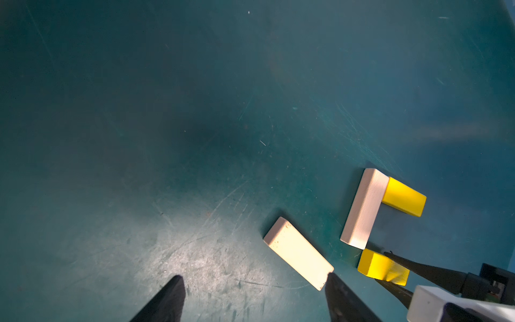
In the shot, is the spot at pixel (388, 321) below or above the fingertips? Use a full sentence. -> In the shot, the spot at pixel (388, 321) is below the fingertips.
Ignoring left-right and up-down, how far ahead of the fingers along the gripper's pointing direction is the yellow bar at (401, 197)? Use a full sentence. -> For the fingertips to be even with the yellow bar at (401, 197), the arm must advance 123mm.
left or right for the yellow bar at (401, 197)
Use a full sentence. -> The yellow bar at (401, 197) is positioned to the gripper's right.
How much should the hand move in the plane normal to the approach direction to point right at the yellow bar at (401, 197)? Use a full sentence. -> To line the gripper up with the yellow bar at (401, 197) in its own frame, it should move 185mm to the right and 51mm down.
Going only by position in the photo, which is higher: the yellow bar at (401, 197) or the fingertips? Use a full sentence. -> The yellow bar at (401, 197) is higher in the photo.
